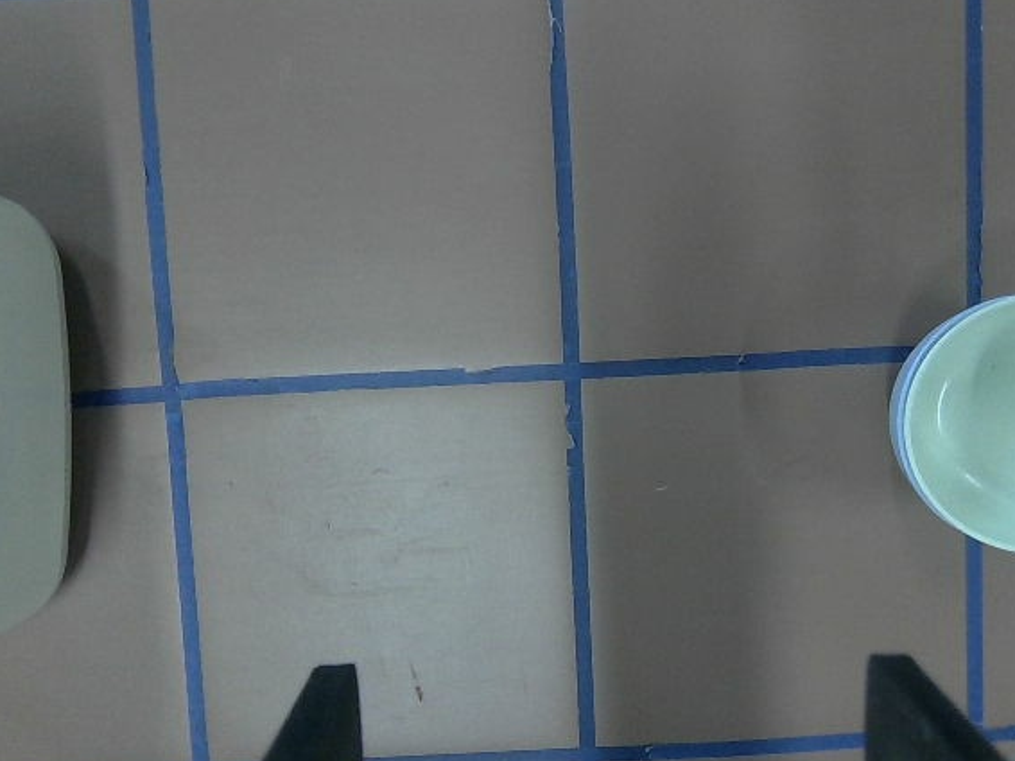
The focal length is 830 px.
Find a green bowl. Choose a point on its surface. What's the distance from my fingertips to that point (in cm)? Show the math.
Where the fingertips would meet: at (607, 678), depth ≈ 16.0 cm
Green bowl: at (1001, 395), depth ≈ 48.7 cm
Forward = object depth − fingertip depth = 48.7 − 16.0 = 32.7 cm
Right of the fingertips ≈ 25.7 cm
Down from the fingertips ≈ -4.8 cm
Distance = √(forward² + right² + down²) = √(32.7² + 25.7² + (-4.8)²) = 41.9 cm
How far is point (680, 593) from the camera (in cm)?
51.1
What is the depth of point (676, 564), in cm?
51.0
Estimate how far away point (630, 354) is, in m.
0.500
